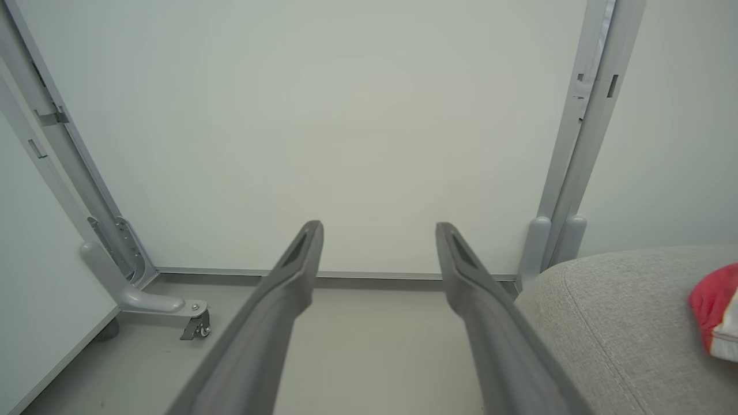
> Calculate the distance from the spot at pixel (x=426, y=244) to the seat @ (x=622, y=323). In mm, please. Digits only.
376
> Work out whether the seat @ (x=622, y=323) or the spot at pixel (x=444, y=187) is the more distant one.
spot at pixel (x=444, y=187)
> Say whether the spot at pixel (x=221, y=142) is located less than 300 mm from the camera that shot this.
no
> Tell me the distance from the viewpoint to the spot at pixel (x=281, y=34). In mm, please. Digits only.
424
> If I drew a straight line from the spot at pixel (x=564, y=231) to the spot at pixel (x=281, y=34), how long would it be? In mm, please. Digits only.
601
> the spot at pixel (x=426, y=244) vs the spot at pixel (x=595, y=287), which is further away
spot at pixel (x=426, y=244)
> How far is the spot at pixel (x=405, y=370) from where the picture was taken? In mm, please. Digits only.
515
